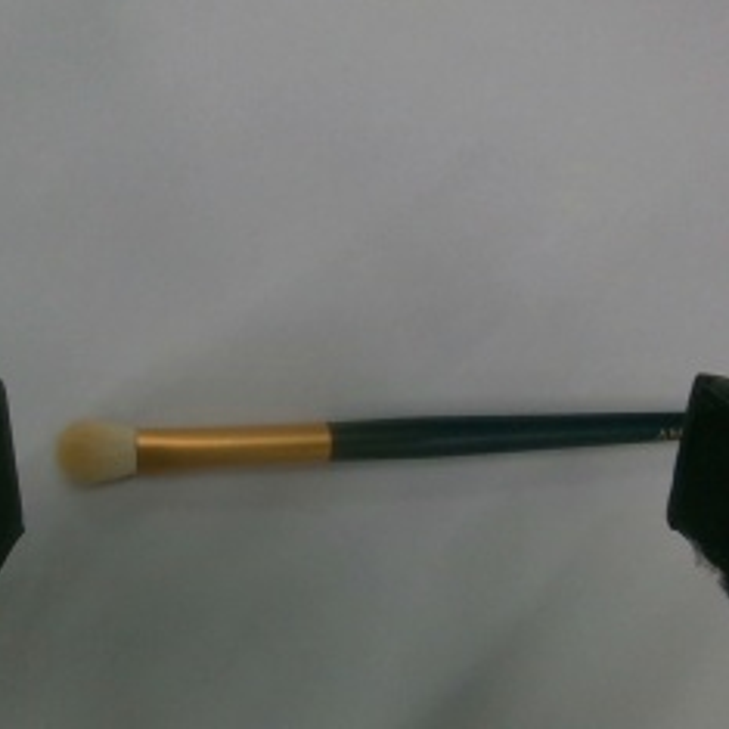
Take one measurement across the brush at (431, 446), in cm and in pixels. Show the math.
Physical size: about 12.0 cm
Endpoints: (60, 453), (646, 442)
Size in the image = sqrt((646 - 60)^2 + (453 - 442)^2) = 586 px
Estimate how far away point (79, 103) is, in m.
0.132
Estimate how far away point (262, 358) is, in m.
0.132
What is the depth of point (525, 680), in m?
0.134
